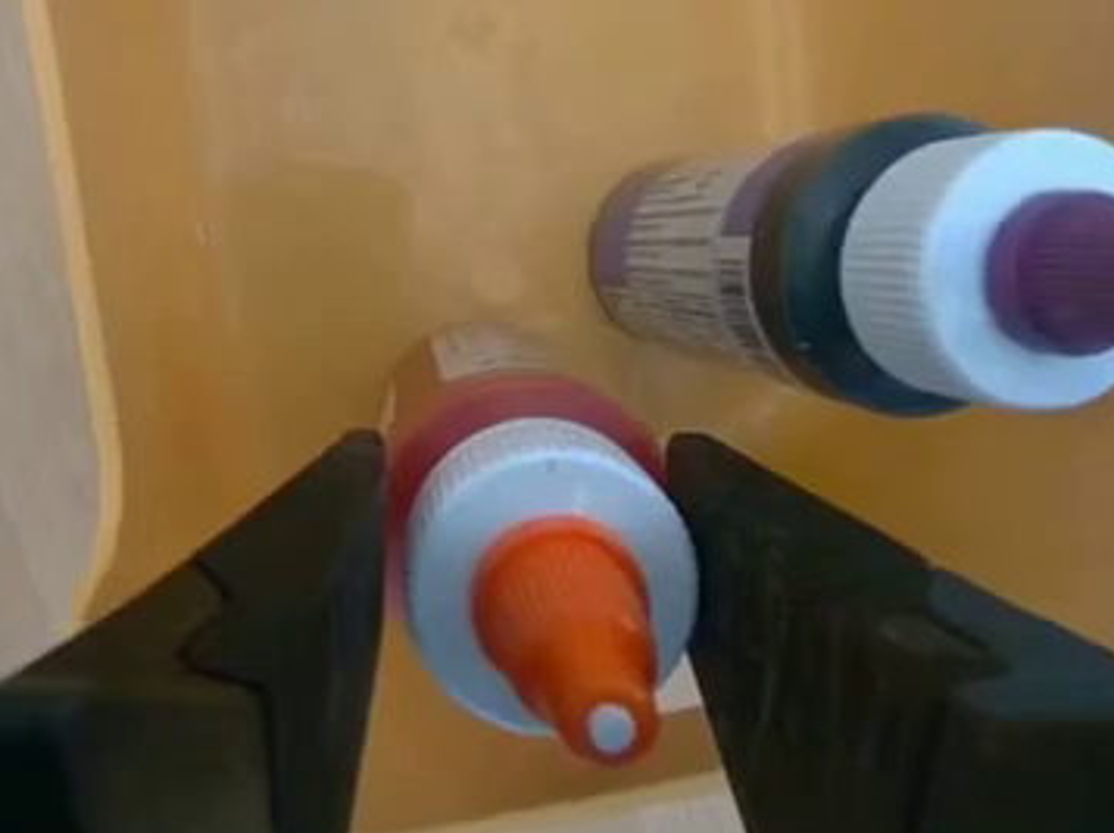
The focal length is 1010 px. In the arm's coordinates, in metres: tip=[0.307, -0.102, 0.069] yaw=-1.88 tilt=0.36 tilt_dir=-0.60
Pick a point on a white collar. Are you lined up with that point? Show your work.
White collar: at (454, 506)
Spot straight below the gripper: (515, 501)
Error right in the image ~ -0.009 m
Error up in the image ~ 0.002 m
Image right, in the arm's axes = (cos(yaw), sin(yaw)) = (cos(-1.88), sin(-1.88)) = (-0.304, -0.953)
Image up, in the arm's axes = (-sin(yaw), cos(yaw)) = (0.953, -0.304)
Move = error right * image right + error up * image up = -0.009 * (-0.304, -0.953) + 0.002 * (0.953, -0.304) = (0.005, 0.008) m
New position = tip + move = (0.307, -0.102) + (0.005, 0.008) = (0.312, -0.094) m
Length of the move = sqrt(0.005**2 + 0.008**2) = 0.009 m
Lined up (within 0.02 m)? 0.009 < 0.02, so yes
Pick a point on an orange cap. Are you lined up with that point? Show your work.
Orange cap: at (535, 550)
Spot straight below the gripper: (515, 501)
Error right in the image ~ -0.003 m
Error up in the image ~ 0.000 m
Image right, in the arm's axes = (cos(yaw), sin(yaw)) = (cos(-1.88), sin(-1.88)) = (-0.304, -0.953)
Image up, in the arm's axes = (-sin(yaw), cos(yaw)) = (0.953, -0.304)
Move = error right * image right + error up * image up = -0.003 * (-0.304, -0.953) + 0.000 * (0.953, -0.304) = (0.001, 0.003) m
New position = tip + move = (0.307, -0.102) + (0.001, 0.003) = (0.308, -0.099) m
Length of the move = sqrt(0.001**2 + 0.003**2) = 0.003 m
Lined up (within 0.02 m)? 0.003 < 0.02, so yes
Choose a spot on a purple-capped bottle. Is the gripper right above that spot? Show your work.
Purple-capped bottle: at (890, 257)
Spot straight below the gripper: (515, 501)
Error right in the image ~ 0.035 m
Error up in the image ~ 0.026 m
Image right, in the arm's axes = (cos(yaw), sin(yaw)) = (cos(-1.88), sin(-1.88)) = (-0.304, -0.953)
Image up, in the arm's axes = (-sin(yaw), cos(yaw)) = (0.953, -0.304)
Move = error right * image right + error up * image up = 0.035 * (-0.304, -0.953) + 0.026 * (0.953, -0.304) = (0.014, -0.041) m
New position = tip + move = (0.307, -0.102) + (0.014, -0.041) = (0.321, -0.143) m
Length of the move = sqrt(0.014**2 + (-0.041)**2) = 0.043 m
Lined up (within 0.02 m)? 0.043 >= 0.02, so no
